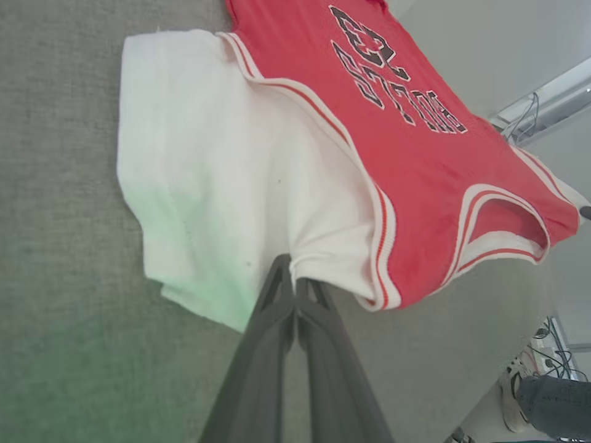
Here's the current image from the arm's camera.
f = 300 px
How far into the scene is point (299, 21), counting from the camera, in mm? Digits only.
252

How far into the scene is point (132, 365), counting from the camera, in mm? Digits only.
117

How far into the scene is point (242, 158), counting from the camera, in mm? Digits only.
148

